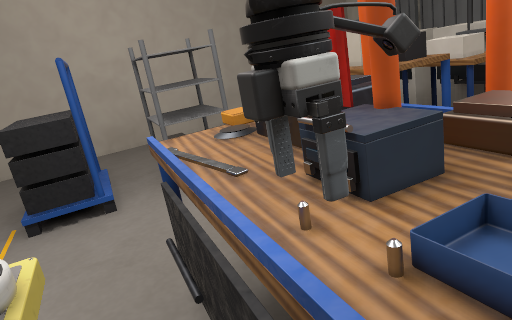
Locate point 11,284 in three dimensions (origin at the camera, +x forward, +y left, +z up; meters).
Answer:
(0.345, 0.228, -0.116)

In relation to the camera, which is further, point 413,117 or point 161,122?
point 161,122

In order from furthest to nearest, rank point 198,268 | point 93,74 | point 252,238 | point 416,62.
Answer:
point 93,74, point 416,62, point 198,268, point 252,238

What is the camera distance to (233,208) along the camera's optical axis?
0.790 metres

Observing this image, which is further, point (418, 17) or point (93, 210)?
point (418, 17)

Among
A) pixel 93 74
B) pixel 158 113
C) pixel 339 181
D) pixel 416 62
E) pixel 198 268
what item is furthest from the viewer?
pixel 93 74

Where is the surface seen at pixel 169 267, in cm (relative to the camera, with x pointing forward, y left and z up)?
(231.7, 54.1, -67.3)

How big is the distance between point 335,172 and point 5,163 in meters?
6.370

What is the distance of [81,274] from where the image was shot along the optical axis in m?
2.425

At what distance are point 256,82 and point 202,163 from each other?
1022 mm

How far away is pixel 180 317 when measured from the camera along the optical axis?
1844 millimetres

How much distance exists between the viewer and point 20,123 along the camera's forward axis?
3.435m

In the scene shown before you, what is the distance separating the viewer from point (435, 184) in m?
0.812

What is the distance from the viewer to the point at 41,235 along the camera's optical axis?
318.5 cm

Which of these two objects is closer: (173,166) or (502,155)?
(502,155)

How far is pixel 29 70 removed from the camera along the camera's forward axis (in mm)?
5327

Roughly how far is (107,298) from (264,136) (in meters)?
1.379

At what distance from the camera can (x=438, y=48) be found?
3.781 metres

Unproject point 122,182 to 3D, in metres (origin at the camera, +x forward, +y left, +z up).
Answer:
(4.299, 1.550, -0.261)

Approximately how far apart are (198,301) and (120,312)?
3.633ft

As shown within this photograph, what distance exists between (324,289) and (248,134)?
3.831 ft

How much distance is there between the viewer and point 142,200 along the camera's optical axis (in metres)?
3.589

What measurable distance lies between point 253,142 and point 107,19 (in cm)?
513.8
